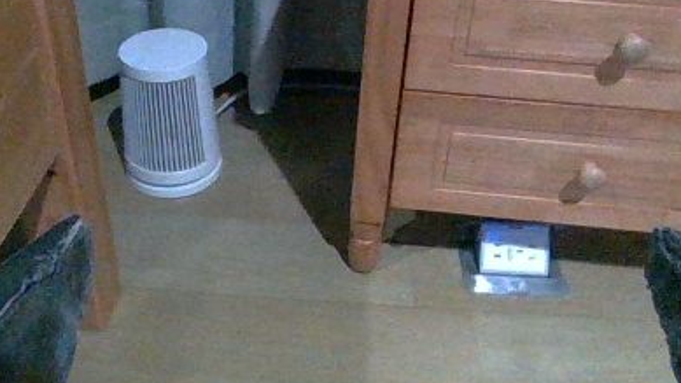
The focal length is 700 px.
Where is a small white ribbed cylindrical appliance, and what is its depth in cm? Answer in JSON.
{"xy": [170, 109], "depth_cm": 88.0}
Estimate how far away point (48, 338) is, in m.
0.088
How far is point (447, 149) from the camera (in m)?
0.713
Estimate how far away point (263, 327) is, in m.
0.750
